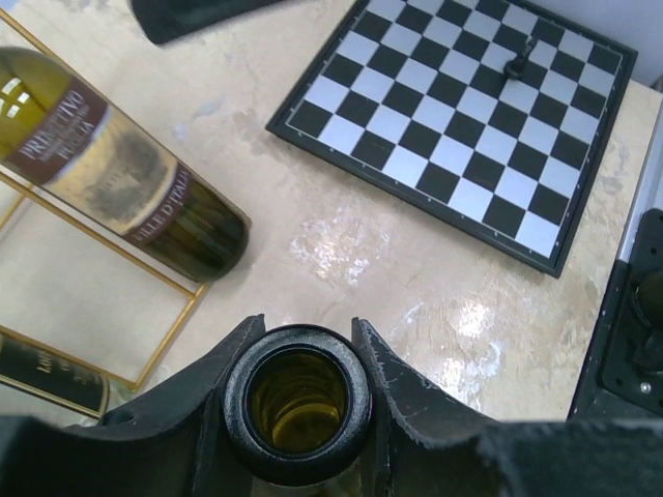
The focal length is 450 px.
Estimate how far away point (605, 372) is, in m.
0.40
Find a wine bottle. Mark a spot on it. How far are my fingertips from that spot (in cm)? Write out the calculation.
Where the fingertips would meet: pixel (308, 325), depth ≈ 14.8 cm
Wine bottle: pixel (36, 119), depth ≈ 25.8 cm
Ahead = object depth − fingertip depth = 25.8 − 14.8 = 11.0 cm
Right of the fingertips ≈ -16.6 cm
Down from the fingertips ≈ -10.2 cm
Straight-line distance = √(ahead² + right² + down²) = √(11.0² + (-16.6)² + (-10.2)²) = 22.4 cm
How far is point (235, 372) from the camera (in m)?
0.09
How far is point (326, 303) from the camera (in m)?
0.41
